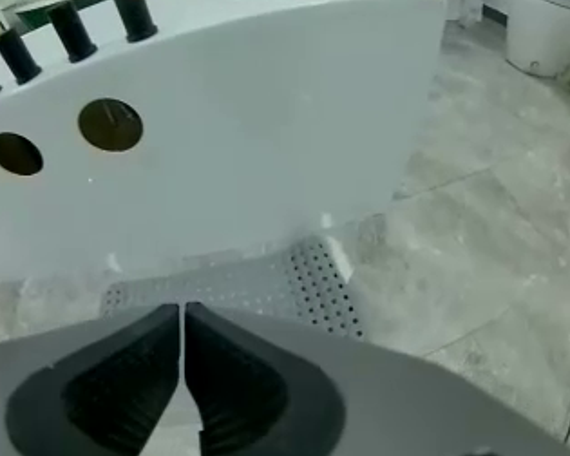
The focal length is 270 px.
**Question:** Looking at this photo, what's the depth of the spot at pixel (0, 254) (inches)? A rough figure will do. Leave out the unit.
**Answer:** 20

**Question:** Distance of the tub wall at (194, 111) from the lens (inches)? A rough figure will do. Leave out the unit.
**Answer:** 15

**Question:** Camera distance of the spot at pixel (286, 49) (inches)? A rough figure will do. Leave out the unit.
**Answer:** 14

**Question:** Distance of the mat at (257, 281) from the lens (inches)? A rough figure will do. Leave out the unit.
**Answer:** 27

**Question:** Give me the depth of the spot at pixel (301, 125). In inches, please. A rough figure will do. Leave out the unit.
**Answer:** 18

